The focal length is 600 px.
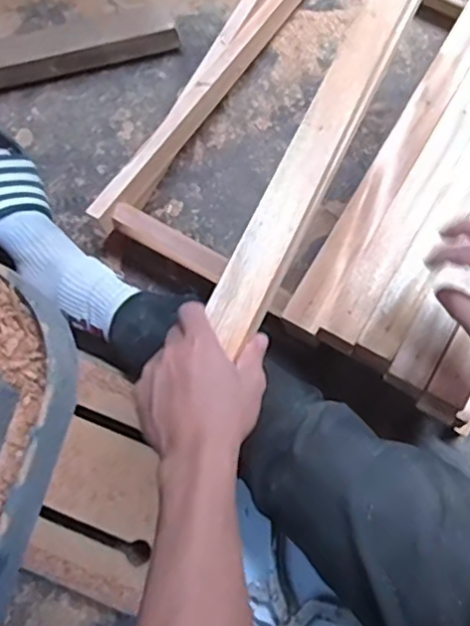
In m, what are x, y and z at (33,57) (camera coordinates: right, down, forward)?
(-0.293, -0.389, 0.957)

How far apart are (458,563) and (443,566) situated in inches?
0.48

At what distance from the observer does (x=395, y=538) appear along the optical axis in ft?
1.582

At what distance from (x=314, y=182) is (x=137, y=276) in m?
0.368

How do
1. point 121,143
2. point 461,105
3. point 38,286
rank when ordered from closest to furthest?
point 461,105
point 38,286
point 121,143

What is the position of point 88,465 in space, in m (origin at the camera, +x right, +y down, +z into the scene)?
(-0.161, 0.174, 0.744)

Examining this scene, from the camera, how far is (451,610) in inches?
18.02

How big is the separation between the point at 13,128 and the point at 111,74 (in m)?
0.164

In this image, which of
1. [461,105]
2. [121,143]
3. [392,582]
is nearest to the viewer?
[392,582]

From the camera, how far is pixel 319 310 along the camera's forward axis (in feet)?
2.000

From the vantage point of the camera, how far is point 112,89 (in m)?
0.926

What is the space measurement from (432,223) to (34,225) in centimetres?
46.9

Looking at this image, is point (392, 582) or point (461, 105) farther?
point (461, 105)

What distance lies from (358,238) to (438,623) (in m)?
0.367

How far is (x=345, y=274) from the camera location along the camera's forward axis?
618 mm

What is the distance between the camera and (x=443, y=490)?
49.9 cm

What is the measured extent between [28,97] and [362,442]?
0.747 metres

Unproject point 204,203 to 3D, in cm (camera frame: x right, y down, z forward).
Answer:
(-3.6, -15.6, 85.7)

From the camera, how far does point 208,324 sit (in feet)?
1.610

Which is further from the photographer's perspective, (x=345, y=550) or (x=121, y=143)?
(x=121, y=143)

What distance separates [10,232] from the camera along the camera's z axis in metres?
0.759

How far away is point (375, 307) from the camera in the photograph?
60.3 cm
